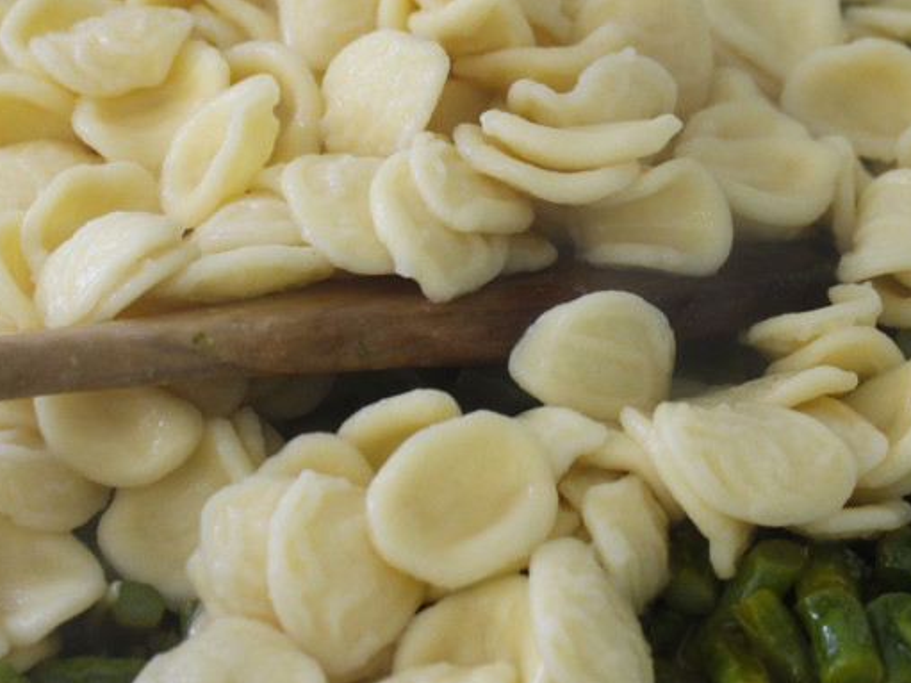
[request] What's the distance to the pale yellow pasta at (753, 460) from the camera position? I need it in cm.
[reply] 23.8 cm
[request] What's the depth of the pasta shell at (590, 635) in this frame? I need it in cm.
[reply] 22.3 cm
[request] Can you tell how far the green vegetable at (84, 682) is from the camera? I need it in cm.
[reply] 23.1 cm
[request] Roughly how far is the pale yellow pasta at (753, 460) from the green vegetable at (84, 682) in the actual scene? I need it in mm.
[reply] 82 mm
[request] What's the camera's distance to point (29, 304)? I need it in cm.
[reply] 25.3 cm
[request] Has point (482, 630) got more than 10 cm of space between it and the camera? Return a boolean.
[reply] True
